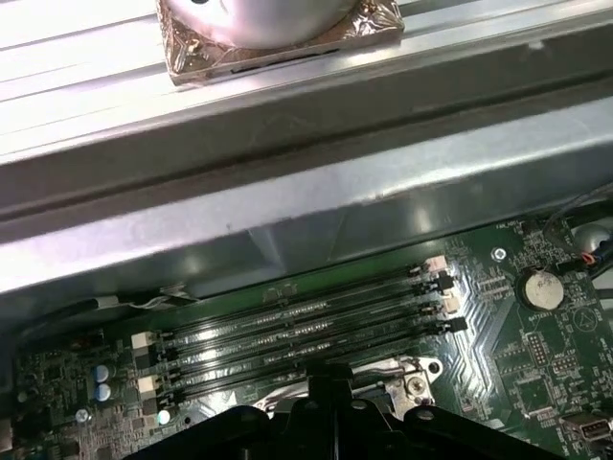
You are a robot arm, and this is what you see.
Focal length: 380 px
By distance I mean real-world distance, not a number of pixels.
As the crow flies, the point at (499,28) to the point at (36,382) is three hundred sixty millimetres.
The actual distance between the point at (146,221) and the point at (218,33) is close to two hundred thirty-four millimetres.
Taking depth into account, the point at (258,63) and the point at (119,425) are two hundred thirty-one millimetres apart.
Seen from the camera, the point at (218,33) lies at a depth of two hundred forty-seven millimetres.
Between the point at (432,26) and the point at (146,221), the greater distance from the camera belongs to the point at (432,26).
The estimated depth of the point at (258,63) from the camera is two hundred fifty-five millimetres.
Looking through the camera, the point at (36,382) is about one hundred ninety-five millimetres away.
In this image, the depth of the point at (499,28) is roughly two hundred sixty-two millimetres.
